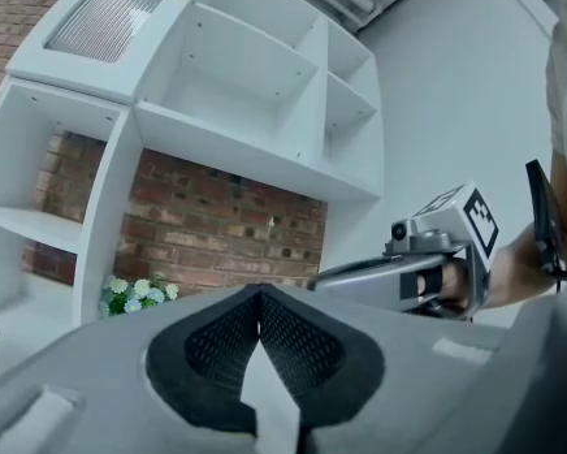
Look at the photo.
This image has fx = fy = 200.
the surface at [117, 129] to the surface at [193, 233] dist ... 40.5 cm
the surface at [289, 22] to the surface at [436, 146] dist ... 83.1 cm
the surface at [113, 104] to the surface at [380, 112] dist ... 80.4 cm
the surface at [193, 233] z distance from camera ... 59.1 cm
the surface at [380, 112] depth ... 62.3 cm
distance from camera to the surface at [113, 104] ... 21.4 cm
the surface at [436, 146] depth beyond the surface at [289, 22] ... 23.1 cm
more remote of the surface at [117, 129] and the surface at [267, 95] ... the surface at [267, 95]
